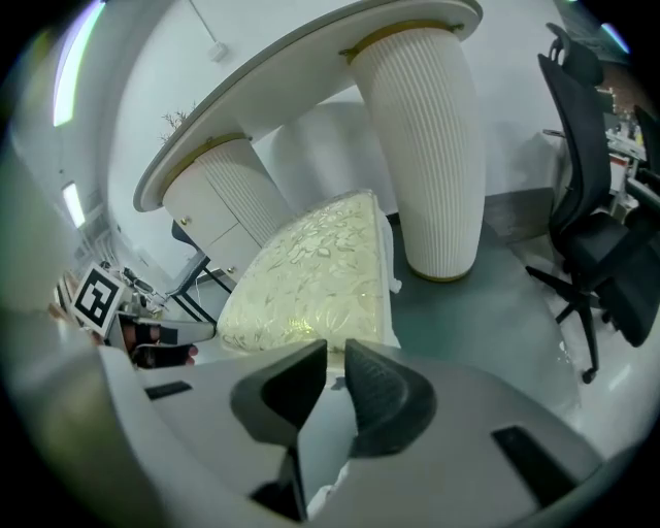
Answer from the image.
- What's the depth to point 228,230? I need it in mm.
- That's 419 mm.
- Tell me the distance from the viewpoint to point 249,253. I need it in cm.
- Maybe 47.7 cm.
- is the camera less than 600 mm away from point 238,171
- yep
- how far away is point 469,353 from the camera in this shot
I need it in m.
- Depth: 0.317 m.
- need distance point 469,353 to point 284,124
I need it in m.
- Around 1.119 m.
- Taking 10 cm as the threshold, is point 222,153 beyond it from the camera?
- yep
